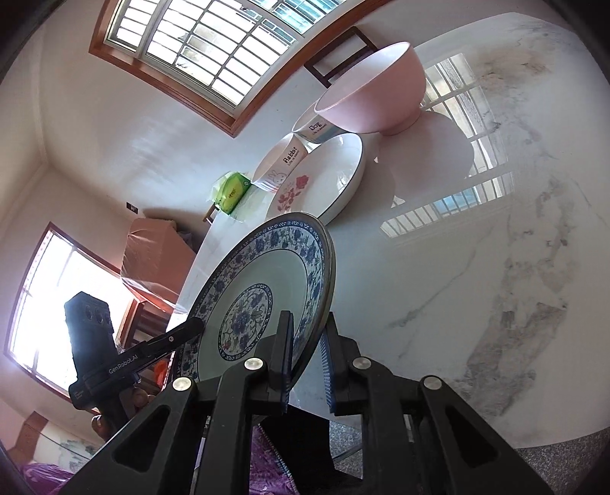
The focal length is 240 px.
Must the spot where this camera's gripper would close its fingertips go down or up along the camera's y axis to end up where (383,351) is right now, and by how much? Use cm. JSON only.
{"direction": "down", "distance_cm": 2.2}

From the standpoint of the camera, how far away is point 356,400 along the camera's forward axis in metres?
0.064

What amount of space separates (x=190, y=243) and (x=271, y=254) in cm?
256.1

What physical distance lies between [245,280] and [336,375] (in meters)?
0.166

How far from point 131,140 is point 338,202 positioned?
2.134 meters

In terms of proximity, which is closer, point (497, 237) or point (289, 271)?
point (497, 237)

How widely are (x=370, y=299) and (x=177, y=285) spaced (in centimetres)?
239.9

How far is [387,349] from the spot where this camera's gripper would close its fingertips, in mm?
55

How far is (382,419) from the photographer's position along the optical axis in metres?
0.052

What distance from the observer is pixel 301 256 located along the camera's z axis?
0.169 meters

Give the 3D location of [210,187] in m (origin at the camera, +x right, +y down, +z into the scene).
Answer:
(-0.797, -0.600, 1.810)

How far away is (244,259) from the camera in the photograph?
9.13 inches

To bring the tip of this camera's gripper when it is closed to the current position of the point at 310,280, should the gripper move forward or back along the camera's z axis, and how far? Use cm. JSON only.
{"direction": "forward", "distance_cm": 2.1}

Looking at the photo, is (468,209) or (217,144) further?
(217,144)

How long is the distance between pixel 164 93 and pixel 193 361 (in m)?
1.669

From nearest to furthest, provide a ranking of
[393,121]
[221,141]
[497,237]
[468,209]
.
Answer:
[497,237] < [468,209] < [393,121] < [221,141]

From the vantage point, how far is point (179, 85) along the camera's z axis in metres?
1.051

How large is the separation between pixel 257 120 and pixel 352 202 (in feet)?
4.214

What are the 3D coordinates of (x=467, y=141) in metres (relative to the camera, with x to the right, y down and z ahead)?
(0.142, -0.103, 0.149)

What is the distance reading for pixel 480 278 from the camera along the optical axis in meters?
0.106

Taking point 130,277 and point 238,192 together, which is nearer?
point 238,192

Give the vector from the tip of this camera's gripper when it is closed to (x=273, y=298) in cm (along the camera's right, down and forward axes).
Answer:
(-2.5, -0.6, 5.0)

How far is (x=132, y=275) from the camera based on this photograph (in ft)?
6.635

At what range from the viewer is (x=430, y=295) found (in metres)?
0.129

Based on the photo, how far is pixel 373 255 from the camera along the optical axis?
0.599ft

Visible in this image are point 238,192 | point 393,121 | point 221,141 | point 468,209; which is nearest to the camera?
point 468,209

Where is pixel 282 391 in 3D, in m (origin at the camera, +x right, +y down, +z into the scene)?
(-0.008, 0.045, 0.071)
